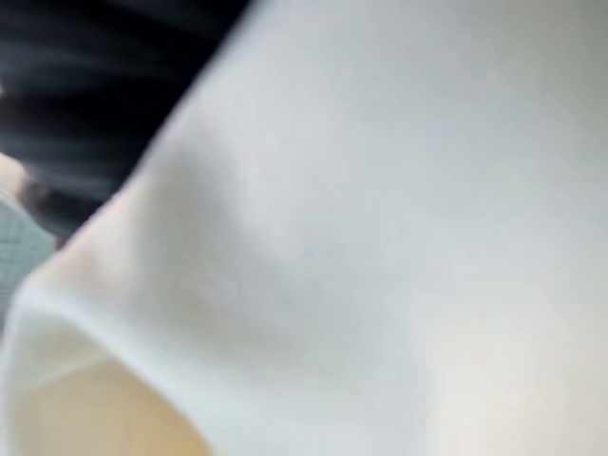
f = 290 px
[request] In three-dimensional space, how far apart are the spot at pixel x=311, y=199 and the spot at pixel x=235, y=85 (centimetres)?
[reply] Roughly 2.5 centimetres.
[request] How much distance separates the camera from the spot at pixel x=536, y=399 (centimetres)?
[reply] Roughly 4.6 centimetres from the viewpoint.
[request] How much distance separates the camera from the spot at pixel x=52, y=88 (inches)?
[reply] I'd estimate 2.1 inches.
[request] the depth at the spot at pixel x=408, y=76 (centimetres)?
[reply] The camera is 4.4 centimetres from the spot at pixel x=408, y=76.
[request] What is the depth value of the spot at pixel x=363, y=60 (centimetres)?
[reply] The spot at pixel x=363, y=60 sits about 4.5 centimetres away.
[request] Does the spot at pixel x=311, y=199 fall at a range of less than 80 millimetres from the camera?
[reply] yep
